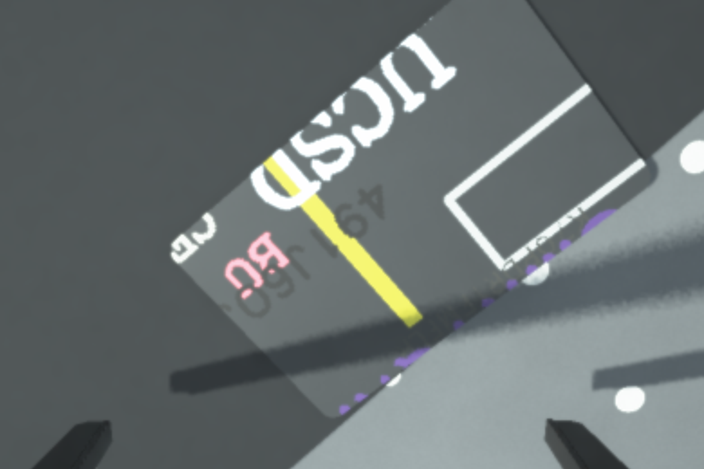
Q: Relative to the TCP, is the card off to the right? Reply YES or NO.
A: YES
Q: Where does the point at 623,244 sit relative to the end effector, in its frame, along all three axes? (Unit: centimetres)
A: right by 6.3, up by 3.6 and forward by 1.2
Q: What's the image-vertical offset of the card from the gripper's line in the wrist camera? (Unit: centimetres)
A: up by 4.6
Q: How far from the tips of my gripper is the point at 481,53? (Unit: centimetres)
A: 8.1
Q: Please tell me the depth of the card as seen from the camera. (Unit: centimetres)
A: 10.4
